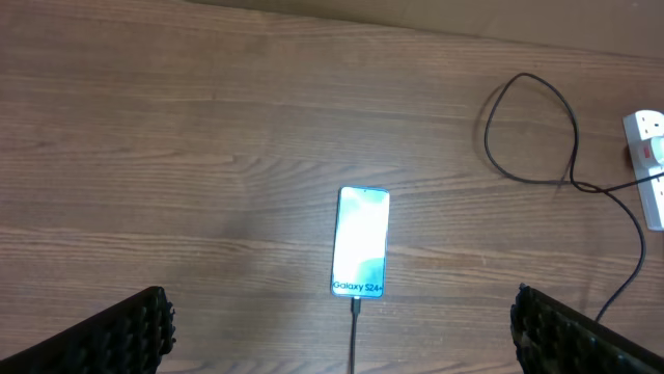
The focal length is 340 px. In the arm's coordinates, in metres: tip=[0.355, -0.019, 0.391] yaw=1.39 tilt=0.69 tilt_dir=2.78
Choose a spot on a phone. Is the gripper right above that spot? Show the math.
Phone: pixel (360, 238)
Spot straight below the gripper: (289, 272)
Gap right in the image: about 0.101 m
Gap up in the image: about 0.049 m
Image right, in the arm's axes = (cos(yaw), sin(yaw)) = (cos(1.39), sin(1.39)) = (0.180, 0.984)
Image up, in the arm's axes = (-sin(yaw), cos(yaw)) = (-0.984, 0.180)
Move = gap right * image right + gap up * image up = 0.101 * (0.180, 0.984) + 0.049 * (-0.984, 0.180) = (-0.030, 0.108) m
New position = tip + move = (0.355, -0.019) + (-0.030, 0.108) = (0.325, 0.089) m
Distance to move = sqrt((-0.030)^2 + 0.108^2) = 0.112 m
Lined up (within 0.02 m)? 0.112 >= 0.02, so no
